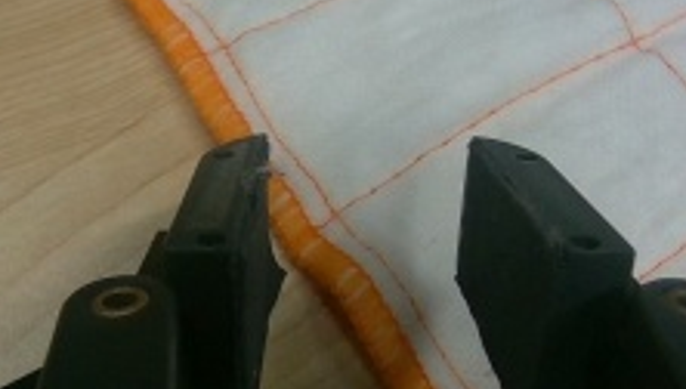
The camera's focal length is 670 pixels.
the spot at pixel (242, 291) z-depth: 7.5 cm
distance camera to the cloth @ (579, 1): 16.7 cm
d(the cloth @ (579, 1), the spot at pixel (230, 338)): 13.2 cm
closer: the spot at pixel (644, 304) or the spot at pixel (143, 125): The spot at pixel (644, 304)
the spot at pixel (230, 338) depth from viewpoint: 7.5 cm
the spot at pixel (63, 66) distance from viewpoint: 14.2 cm
